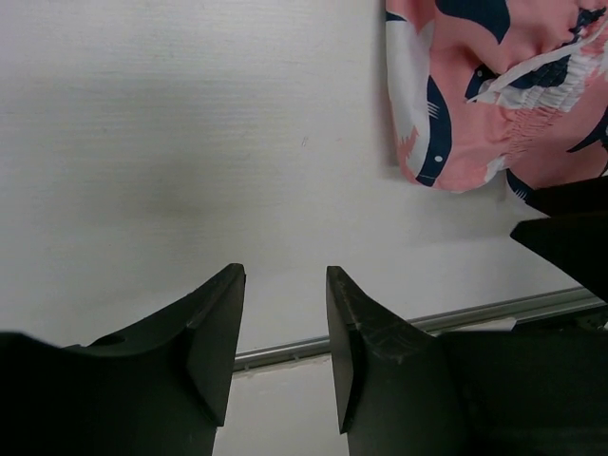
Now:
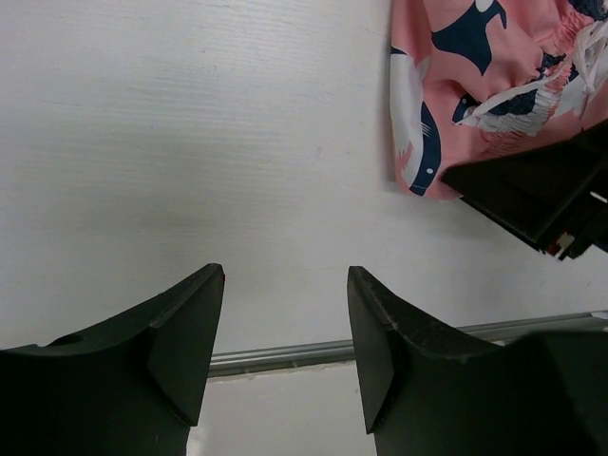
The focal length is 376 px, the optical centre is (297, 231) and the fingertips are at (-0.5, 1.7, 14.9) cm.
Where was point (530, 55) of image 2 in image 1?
[561, 14]
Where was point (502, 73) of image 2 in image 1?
[524, 39]
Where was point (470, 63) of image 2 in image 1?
[484, 29]
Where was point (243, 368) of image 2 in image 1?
[244, 363]
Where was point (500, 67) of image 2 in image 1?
[522, 32]
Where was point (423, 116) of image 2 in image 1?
[429, 93]
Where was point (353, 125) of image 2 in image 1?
[346, 109]
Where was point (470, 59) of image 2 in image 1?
[484, 25]
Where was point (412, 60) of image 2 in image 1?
[413, 27]
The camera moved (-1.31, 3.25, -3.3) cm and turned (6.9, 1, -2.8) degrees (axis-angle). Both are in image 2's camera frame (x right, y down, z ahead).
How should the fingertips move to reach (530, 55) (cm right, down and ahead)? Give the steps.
In image 1: (561, 14)
Lens distortion: small
With the camera's turn undone = (561, 14) rotated by (-6.9, -1, 2.8) degrees = (545, 85)
Shift in y = 85 - 55 = 30 px
Pixels from centre = 85 - 231 = -146 px
Depth = (focal length * move down - pixels from centre * move ahead) / shift = (376 * 3.25 - (-146) * (-3.3)) / 30 = (1222 - 481.8) / 30 = 740.2 / 30 = 24.7 cm
Right of the camera ~ 15.6 cm
Down from the camera ~ -11.6 cm
Offset = (right, down, depth) - fingertips = (15.6, -11.6, 24.7) - (-0.5, 1.7, 14.9) = (16.1, -13.3, 9.8) cm
Is that point where the fingertips would close? no
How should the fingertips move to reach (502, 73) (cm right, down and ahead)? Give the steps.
In image 1: (524, 39)
Lens distortion: small
With the camera's turn undone = (524, 39) rotated by (-6.9, -1, 2.8) degrees = (512, 105)
Shift in y = 105 - 73 = 32 px
Pixels from centre = 105 - 231 = -126 px
Depth = (focal length * move down - pixels from centre * move ahead) / shift = (376 * 3.25 - (-126) * (-3.3)) / 32 = (1222 - 415.8) / 32 = 806.2 / 32 = 25.2 cm
Right of the camera ~ 13.9 cm
Down from the camera ~ -10.7 cm
Offset = (right, down, depth) - fingertips = (13.9, -10.7, 25.2) - (-0.5, 1.7, 14.9) = (14.4, -12.4, 10.3) cm
Is that point where the fingertips would close? no
